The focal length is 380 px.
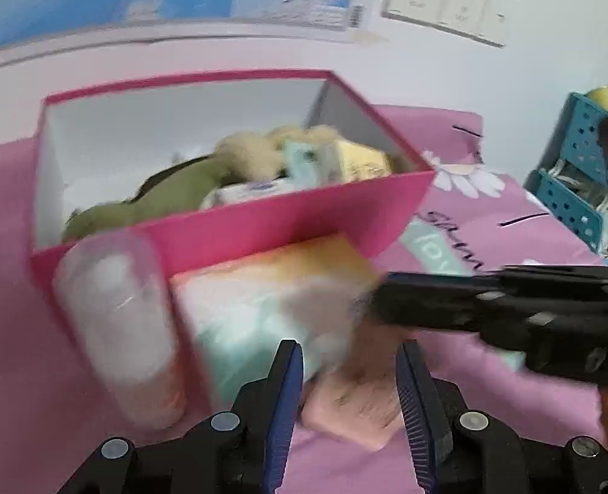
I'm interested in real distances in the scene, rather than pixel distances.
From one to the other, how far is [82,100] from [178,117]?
0.313 ft

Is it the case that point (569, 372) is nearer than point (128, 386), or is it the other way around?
point (569, 372)

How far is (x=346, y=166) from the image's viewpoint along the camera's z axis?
260 millimetres

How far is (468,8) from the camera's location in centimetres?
40.1

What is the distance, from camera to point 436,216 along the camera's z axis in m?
0.40

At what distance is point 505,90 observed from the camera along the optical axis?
1.816ft

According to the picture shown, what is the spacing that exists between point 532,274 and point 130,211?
9.36 inches

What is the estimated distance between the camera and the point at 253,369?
6.89 inches

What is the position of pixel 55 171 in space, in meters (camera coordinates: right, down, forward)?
(-0.218, -0.065, 0.269)

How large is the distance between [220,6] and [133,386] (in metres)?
0.33

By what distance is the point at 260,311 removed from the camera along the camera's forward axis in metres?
0.20

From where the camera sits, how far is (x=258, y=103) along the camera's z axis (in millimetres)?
355

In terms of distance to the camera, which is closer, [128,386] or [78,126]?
[128,386]

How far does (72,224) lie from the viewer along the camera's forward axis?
0.21m

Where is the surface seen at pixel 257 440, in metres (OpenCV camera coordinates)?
(-0.011, 0.041, 0.071)

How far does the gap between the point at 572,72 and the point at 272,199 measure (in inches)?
30.88

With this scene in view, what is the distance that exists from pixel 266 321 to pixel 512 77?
614 mm

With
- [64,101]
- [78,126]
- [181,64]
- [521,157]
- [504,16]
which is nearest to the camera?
[64,101]

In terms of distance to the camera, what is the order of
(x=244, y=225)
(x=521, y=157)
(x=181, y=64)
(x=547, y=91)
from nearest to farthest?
1. (x=244, y=225)
2. (x=181, y=64)
3. (x=547, y=91)
4. (x=521, y=157)

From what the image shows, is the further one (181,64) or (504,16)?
(504,16)

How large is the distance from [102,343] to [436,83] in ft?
1.72

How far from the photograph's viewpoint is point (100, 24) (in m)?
0.26

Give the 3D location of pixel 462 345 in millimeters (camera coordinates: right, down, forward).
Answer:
(124, 78, 270)
